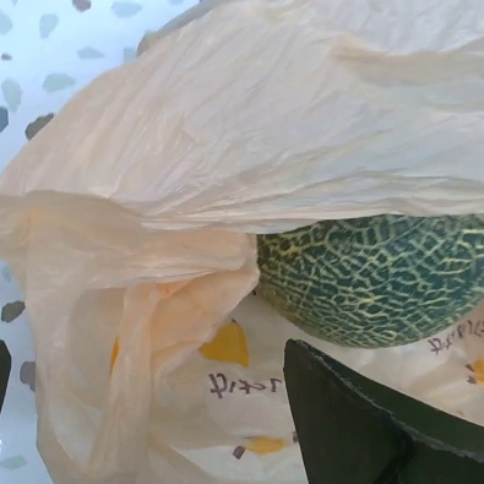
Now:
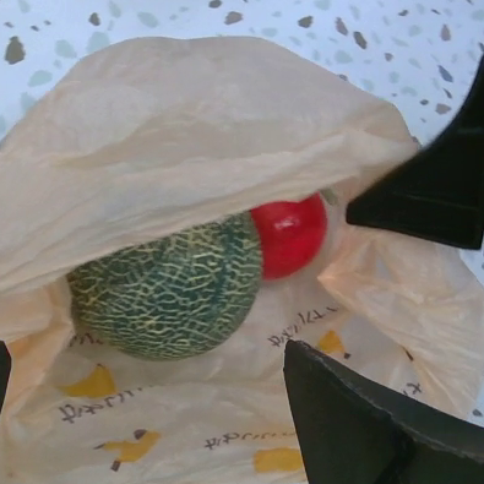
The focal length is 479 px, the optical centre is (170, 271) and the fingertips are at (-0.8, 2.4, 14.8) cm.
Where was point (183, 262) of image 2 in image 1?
[447, 235]
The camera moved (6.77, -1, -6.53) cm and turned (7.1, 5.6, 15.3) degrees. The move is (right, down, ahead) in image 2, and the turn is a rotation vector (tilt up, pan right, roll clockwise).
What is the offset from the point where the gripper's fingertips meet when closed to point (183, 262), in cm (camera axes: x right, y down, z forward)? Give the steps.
Match in image 1: (447, 235)
Lens distortion: small
Corrected for the turn = (447, 235) rotated by (-7.1, -5.6, -15.3) degrees = (375, 232)
Parallax in x = 375 − 183 = 192 px
Pixels from centre = 375 − 170 = 205 px
Depth = (focal length × move right − pixels from centre × move ahead) ÷ parallax = (479 × 6.77 − 205 × (-6.53)) ÷ 192 = (3242.83 − (-1338.65)) ÷ 192 = 4581.48 ÷ 192 = 23.9 cm
Right of the camera = (x − centre x) × depth ÷ focal length = (183 − 170) × 23.9 ÷ 479 = 0.6 cm
Down from the camera = (y − centre y) × depth ÷ focal length = (262 − 271) × 23.9 ÷ 479 = -0.4 cm
Offset = (right, down, depth) − fingertips = (0.6, -0.4, 23.9) − (-0.8, 2.4, 14.8) = (1.4, -2.8, 9.1) cm
If I closed now, would that point be between the fingertips? no
